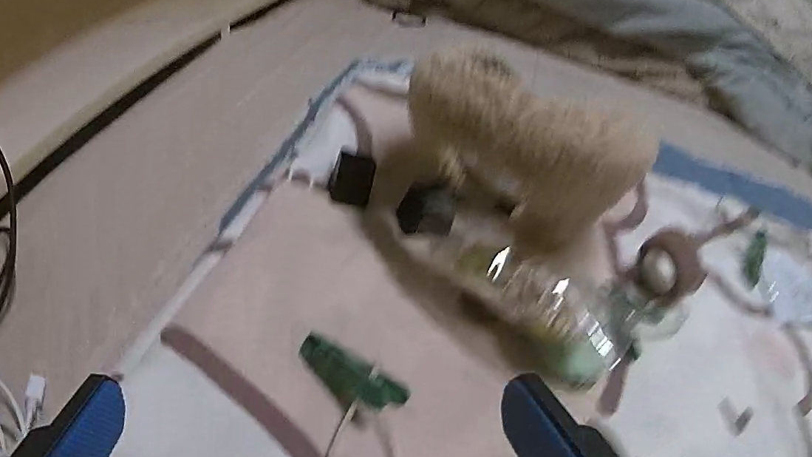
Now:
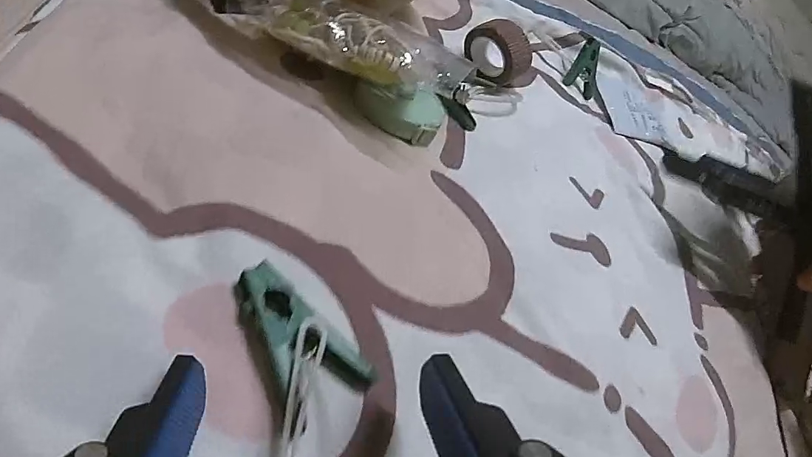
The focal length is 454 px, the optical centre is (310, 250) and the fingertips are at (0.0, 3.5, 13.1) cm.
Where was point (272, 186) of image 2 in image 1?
[436, 451]
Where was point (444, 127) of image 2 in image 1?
[607, 365]
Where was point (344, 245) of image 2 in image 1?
out of view
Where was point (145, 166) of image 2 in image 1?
[325, 427]
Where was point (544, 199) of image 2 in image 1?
[689, 435]
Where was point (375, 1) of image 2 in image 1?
[551, 239]
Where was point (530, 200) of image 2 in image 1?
[675, 439]
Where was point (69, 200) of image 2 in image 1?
[252, 454]
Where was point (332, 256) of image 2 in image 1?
out of view
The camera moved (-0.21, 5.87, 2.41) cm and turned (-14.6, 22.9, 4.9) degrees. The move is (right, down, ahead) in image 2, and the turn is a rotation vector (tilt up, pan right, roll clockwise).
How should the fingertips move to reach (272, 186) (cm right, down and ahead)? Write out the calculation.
In image 1: (436, 451)
Lens distortion: too large to triangulate
Depth by eye: about 16.7 cm
Right of the camera = (x - centre x) * depth / focal length = (272 - 310) * 16.7 / 454 = -1.4 cm
Down from the camera = (y - centre y) * depth / focal length = (186 - 250) * 16.7 / 454 = -2.4 cm
From the fingertips = (right, down, depth) - fingertips = (-1.4, -2.4, 16.7) - (0.0, 3.5, 13.1) = (-1.4, -5.9, 3.6) cm
Between the fingers? no
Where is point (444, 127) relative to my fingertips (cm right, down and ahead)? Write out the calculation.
In image 1: (607, 365)
Lens distortion: too large to triangulate
Depth by eye: about 23.2 cm
Right of the camera: about 7.3 cm
Down from the camera: about -6.7 cm
From the fingertips = (right, down, depth) - fingertips = (7.3, -6.7, 23.2) - (0.0, 3.5, 13.1) = (7.3, -10.2, 10.1) cm
Between the fingers? no
